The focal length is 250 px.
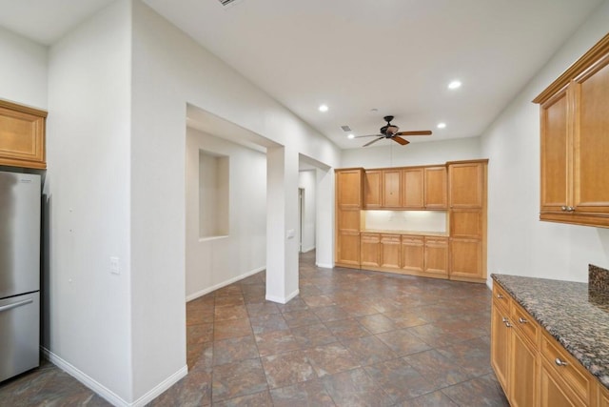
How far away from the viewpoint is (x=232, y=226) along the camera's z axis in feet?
16.4

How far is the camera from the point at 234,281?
4.95 m

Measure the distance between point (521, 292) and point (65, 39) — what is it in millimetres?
4315

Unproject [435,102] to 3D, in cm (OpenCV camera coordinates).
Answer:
(194, -150, 367)

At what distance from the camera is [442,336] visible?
294 cm

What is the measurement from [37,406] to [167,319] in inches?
42.3

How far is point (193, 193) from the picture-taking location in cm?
421

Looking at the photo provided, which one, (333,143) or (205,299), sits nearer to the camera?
(205,299)

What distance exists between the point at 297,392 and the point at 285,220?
223cm

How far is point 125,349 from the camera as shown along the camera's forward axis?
5.98 ft

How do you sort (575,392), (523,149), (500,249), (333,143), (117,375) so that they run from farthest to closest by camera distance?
(333,143), (500,249), (523,149), (117,375), (575,392)

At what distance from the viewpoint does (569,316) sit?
1.37 meters

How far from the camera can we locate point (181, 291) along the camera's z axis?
2.21 m

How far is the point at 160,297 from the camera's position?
2.02m

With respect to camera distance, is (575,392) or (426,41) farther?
(426,41)

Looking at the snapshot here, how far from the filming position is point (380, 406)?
1.91m

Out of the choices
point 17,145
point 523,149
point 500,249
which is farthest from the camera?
point 500,249

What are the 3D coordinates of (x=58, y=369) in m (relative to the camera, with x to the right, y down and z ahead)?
(-2.29, 1.54, 2.30)

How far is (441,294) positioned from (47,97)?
5.94m

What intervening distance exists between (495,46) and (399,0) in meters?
1.24

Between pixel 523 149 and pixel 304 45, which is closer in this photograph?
pixel 304 45

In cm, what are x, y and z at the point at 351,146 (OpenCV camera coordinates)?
(122, -148, 638)

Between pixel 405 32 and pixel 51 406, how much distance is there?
4170 millimetres
